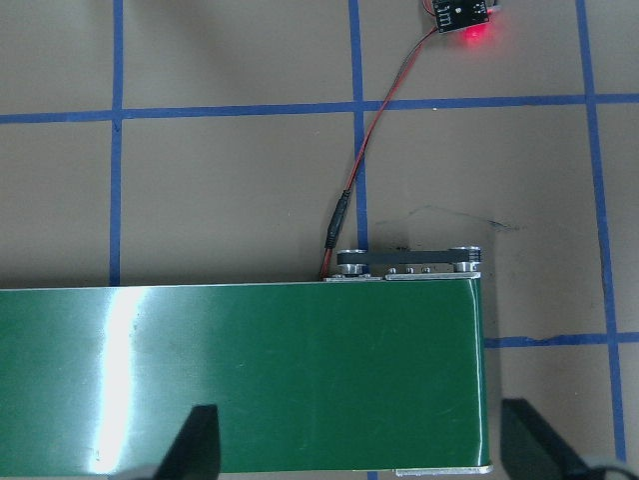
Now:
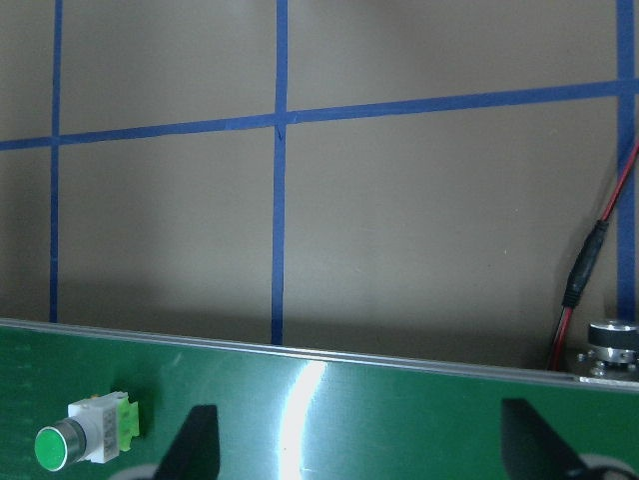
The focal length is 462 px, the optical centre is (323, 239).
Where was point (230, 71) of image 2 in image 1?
[70, 74]
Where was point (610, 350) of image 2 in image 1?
[348, 266]
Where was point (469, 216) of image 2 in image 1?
[264, 190]
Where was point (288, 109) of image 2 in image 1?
[123, 107]
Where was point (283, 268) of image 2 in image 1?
[119, 234]
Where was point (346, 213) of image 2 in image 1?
[173, 189]
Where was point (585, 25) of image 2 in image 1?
[334, 65]
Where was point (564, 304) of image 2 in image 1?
[326, 246]
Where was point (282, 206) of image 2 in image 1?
[118, 184]
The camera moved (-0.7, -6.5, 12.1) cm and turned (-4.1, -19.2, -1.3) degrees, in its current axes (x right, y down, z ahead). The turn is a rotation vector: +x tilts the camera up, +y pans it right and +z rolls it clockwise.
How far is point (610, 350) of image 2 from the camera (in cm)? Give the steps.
In image 1: (348, 266)
Lens distortion: small
Without the rotation = (348, 266) rotated by (4.1, 19.2, 1.3) degrees = (512, 236)
Disparity in y = 236 - 350 = -114 px
Pixels from centre = 236 - 239 = -3 px
Depth = (focal length · move down - pixels from centre · move ahead) / disparity = (462 · (-6.5) - (-3) · 12.1) / (-114) = (-3003 - (-36.3)) / (-114) = -2966.7 / (-114) = 26.0 cm
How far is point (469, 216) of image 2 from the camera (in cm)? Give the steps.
In image 1: (264, 190)
Lens distortion: small
Without the rotation = (264, 190) rotated by (4.1, 19.2, 1.3) degrees = (422, 155)
Disparity in y = 155 - 216 = -61 px
Pixels from centre = 155 - 239 = -84 px
Depth = (focal length · move down - pixels from centre · move ahead) / disparity = (462 · (-6.5) - (-84) · 12.1) / (-61) = (-3003 - (-1016.4)) / (-61) = -1986.6 / (-61) = 32.6 cm
